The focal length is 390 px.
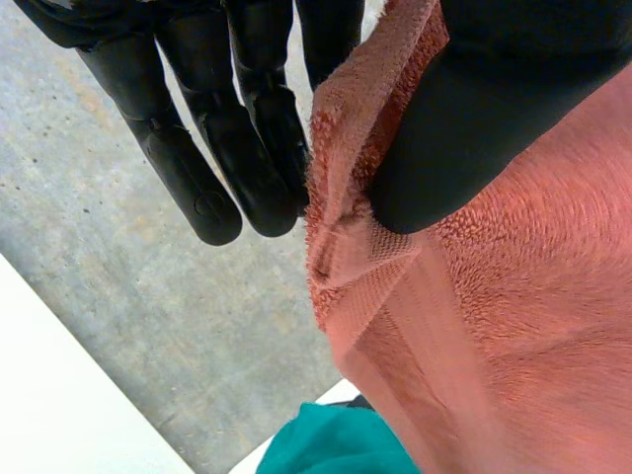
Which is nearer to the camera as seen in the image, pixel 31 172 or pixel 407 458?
pixel 407 458

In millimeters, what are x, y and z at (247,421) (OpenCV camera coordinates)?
(-117, 306, 651)

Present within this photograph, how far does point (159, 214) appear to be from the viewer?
1.919 feet

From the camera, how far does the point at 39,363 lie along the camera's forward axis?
0.544m

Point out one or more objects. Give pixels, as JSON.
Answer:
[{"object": "towel", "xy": [494, 327]}]

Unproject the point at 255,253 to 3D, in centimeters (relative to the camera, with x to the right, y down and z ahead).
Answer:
(-10.0, 2.1, 63.1)

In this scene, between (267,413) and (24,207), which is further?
(267,413)

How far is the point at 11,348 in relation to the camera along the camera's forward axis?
529 millimetres

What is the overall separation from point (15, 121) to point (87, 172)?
10.7 cm

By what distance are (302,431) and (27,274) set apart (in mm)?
443

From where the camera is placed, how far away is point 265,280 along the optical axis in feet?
2.096

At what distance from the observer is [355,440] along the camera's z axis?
409mm

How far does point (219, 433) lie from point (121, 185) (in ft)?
1.403

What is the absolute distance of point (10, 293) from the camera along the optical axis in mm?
525

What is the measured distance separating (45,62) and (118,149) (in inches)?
5.56

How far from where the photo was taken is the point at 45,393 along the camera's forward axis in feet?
1.802

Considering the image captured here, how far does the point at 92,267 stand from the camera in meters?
0.568
